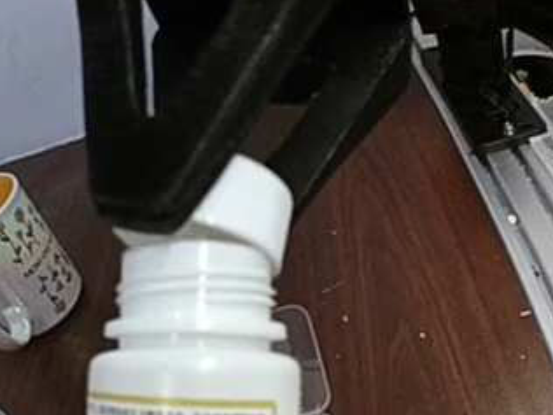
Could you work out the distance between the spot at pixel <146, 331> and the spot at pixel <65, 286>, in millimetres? Approximately 417 millimetres.
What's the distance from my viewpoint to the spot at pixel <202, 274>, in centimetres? Approximately 8.2 centimetres.
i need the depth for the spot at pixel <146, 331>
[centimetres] Approximately 7.8 centimetres.
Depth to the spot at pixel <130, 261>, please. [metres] Approximately 0.085 metres.
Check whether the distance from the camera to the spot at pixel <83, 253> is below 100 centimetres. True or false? True.
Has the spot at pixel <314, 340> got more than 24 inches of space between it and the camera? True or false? False.
